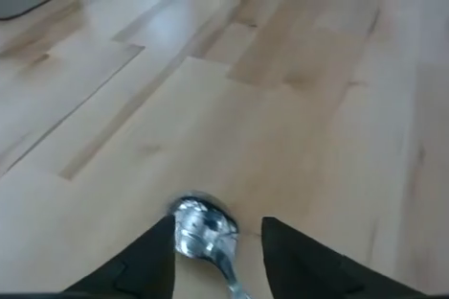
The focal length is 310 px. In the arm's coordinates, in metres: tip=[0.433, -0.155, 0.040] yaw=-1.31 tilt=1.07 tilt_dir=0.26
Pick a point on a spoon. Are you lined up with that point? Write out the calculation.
Spoon: at (208, 239)
Going straight down, the gripper lands at: (213, 282)
Error right in the image ≈ -0.001 m
Error up in the image ≈ 0.018 m
Image right, in the arm's axes = (cos(yaw), sin(yaw)) = (cos(-1.31), sin(-1.31)) = (0.258, -0.966)
Image up, in the arm's axes = (-sin(yaw), cos(yaw)) = (0.966, 0.258)
Move = error right · image right + error up · image up = -0.001 · (0.258, -0.966) + 0.018 · (0.966, 0.258) = (0.017, 0.006) m
New position = tip + move = (0.433, -0.155) + (0.017, 0.006) = (0.450, -0.149) m
Distance to move = √(0.017² + 0.006²) = 0.018 m
Lined up (within 0.02 m)? 0.018 < 0.02, so yes
